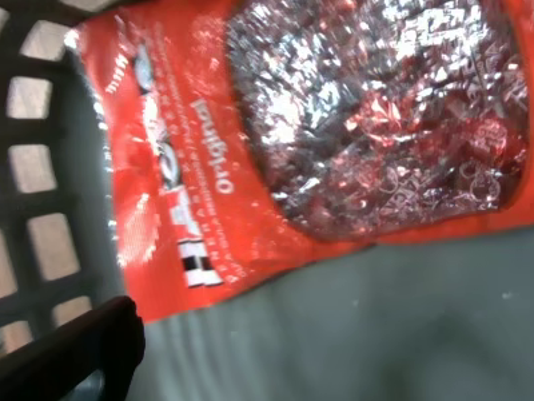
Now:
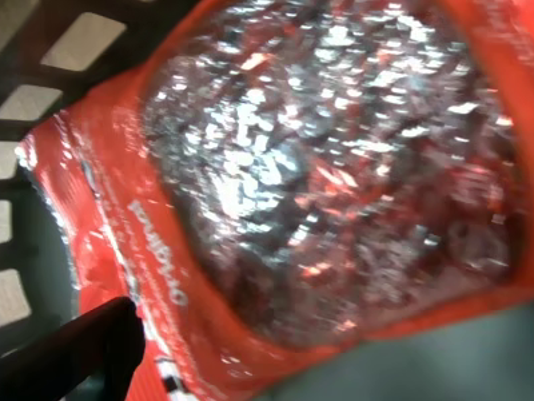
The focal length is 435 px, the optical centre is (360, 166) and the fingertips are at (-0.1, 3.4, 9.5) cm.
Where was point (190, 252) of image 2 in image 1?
[246, 150]
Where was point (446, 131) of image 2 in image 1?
[478, 90]
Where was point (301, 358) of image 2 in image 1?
[320, 250]
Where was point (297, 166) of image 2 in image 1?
[356, 94]
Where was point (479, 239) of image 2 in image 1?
[482, 177]
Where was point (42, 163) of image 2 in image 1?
[91, 53]
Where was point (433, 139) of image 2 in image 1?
[468, 94]
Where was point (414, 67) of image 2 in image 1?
[467, 36]
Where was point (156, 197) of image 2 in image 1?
[224, 99]
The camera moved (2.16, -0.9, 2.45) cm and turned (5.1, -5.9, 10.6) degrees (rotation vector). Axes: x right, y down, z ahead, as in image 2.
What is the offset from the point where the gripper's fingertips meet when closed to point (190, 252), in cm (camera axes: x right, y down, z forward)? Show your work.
Match in image 1: (246, 150)
Lens distortion: small
With the camera's turn undone = (246, 150) rotated by (-5.1, 5.9, -10.6) degrees = (295, 205)
Disparity in x = 295 - 190 = 105 px
Pixels from centre = 295 - 360 = -65 px
Depth = (focal length * move right - pixels from centre * move ahead) / disparity = (435 * 2.16 - (-65) * 2.45) / 105 = (939.6 - (-159.25)) / 105 = 1098.85 / 105 = 10.5 cm
Right of the camera = (x - centre x) * depth / focal length = (190 - 360) * 10.5 / 435 = -4.1 cm
Down from the camera = (y - centre y) * depth / focal length = (252 - 166) * 10.5 / 435 = 2.1 cm
Offset = (right, down, depth) - fingertips = (-4.1, 2.1, 10.5) - (-0.1, 3.4, 9.5) = (-4.0, -1.3, 1.0) cm
Between the fingers? maybe
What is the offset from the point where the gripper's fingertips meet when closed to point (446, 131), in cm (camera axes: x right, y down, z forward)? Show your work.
Match in image 1: (478, 90)
Lens distortion: small
With the camera's turn undone = (478, 90) rotated by (-5.1, 5.9, -10.6) degrees = (512, 103)
Disparity in x = 512 - 446 = 66 px
Pixels from centre = 512 - 360 = 152 px
Depth = (focal length * move right - pixels from centre * move ahead) / disparity = (435 * 2.16 - 152 * 2.45) / 66 = (939.6 - 372.4) / 66 = 567.2 / 66 = 8.6 cm
Right of the camera = (x - centre x) * depth / focal length = (446 - 360) * 8.6 / 435 = 1.7 cm
Down from the camera = (y - centre y) * depth / focal length = (131 - 166) * 8.6 / 435 = -0.7 cm
Offset = (right, down, depth) - fingertips = (1.7, -0.7, 8.6) - (-0.1, 3.4, 9.5) = (1.8, -4.1, -0.9) cm
Between the fingers? no
